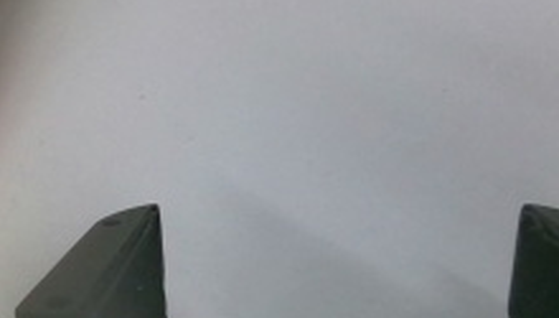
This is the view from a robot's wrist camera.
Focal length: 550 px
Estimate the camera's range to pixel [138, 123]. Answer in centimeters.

15.6 centimeters

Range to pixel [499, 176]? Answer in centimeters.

13.6 centimeters

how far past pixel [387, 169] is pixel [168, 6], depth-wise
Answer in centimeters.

3.8 centimeters

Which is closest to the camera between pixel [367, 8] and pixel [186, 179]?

Pixel [186, 179]

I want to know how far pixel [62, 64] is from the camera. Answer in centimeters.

17.1 centimeters

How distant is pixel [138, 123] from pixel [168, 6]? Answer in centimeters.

4.4 centimeters

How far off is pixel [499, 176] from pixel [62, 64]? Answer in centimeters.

12.9 centimeters

